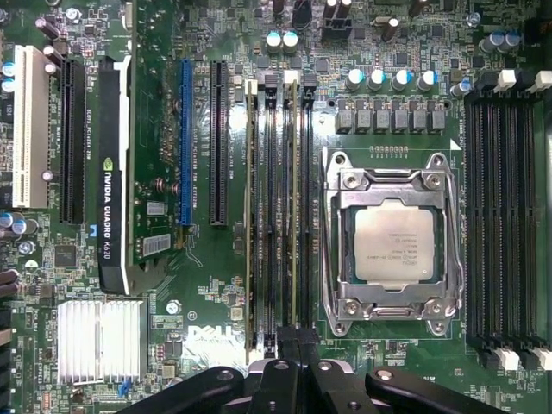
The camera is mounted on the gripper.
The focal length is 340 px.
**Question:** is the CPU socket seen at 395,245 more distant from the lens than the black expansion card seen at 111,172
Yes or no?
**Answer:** Yes

